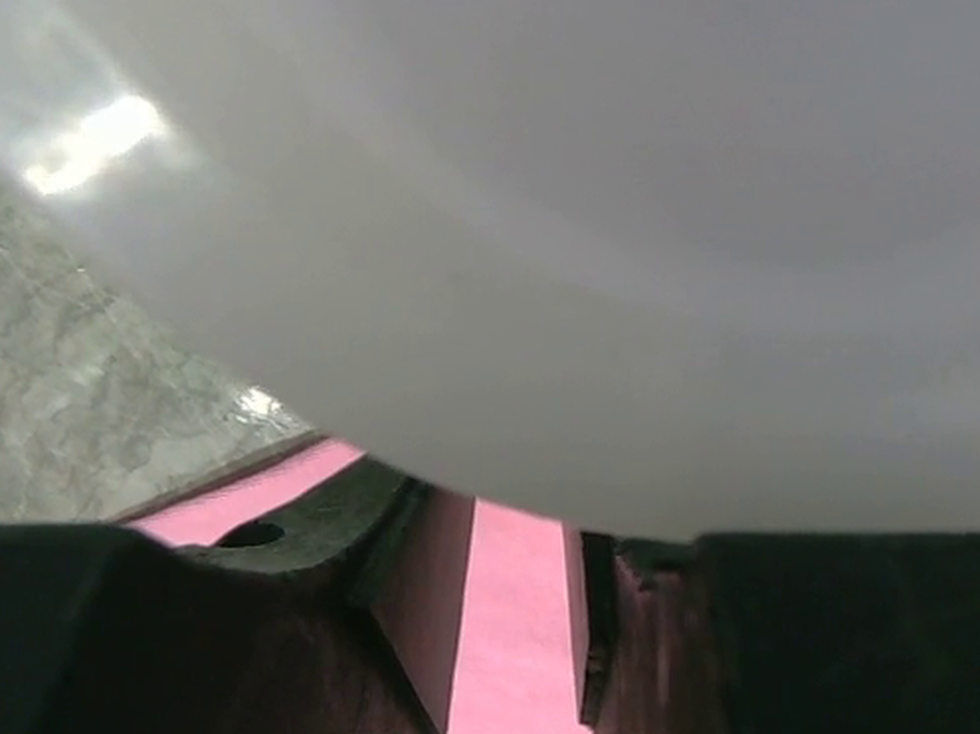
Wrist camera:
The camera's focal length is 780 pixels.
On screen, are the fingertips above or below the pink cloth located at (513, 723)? above
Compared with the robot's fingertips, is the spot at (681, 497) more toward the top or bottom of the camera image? bottom
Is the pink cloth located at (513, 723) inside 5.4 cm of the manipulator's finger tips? no
